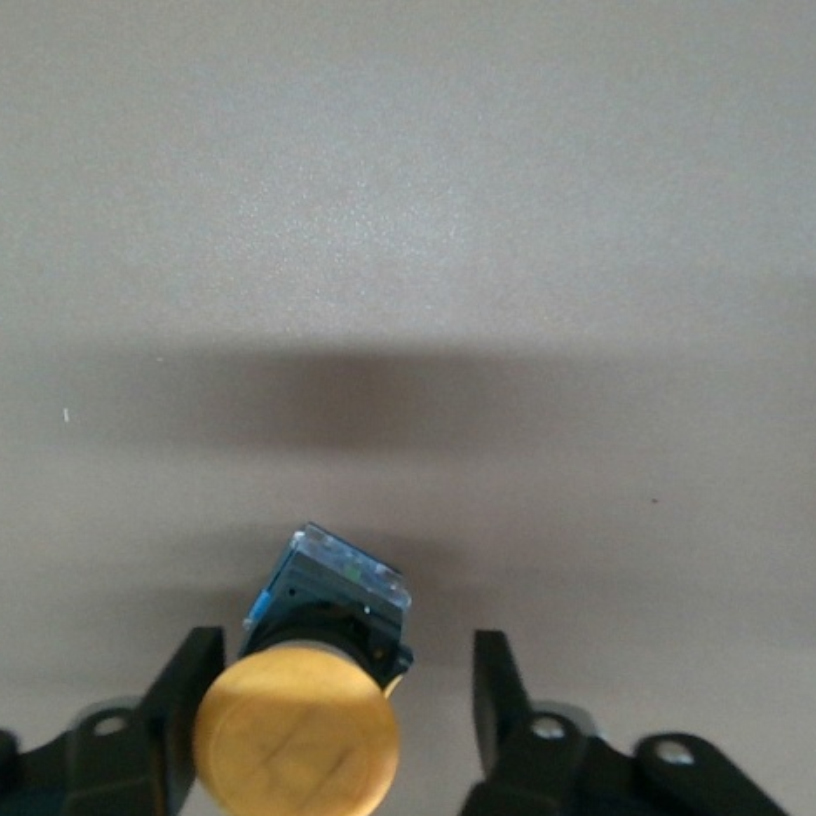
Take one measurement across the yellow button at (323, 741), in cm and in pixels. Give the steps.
Real span ~ 3.8 cm
Endpoints: (194, 741), (398, 741)
Apparent span = 398 - 194 = 204 px
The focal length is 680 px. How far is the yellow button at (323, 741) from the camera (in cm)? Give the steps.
Distance from the camera = focal length * real span / apparent span = 680 * 3.8 / 204 = 12.7 cm
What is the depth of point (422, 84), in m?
0.179
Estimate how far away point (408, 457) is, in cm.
19.5
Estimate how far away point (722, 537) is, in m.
0.200
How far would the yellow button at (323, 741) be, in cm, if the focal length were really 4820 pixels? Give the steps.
Distance from the camera = focal length * real span / apparent span = 4820 * 3.8 / 204 = 89.8 cm
